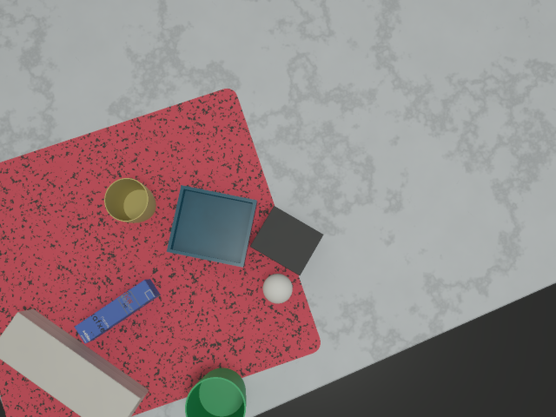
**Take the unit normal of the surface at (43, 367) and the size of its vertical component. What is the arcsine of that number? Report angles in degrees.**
90 deg

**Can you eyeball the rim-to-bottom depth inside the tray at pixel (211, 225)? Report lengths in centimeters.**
1.7cm

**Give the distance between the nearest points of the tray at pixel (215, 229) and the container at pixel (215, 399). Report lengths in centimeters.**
13.6cm

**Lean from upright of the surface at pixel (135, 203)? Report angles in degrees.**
90 deg

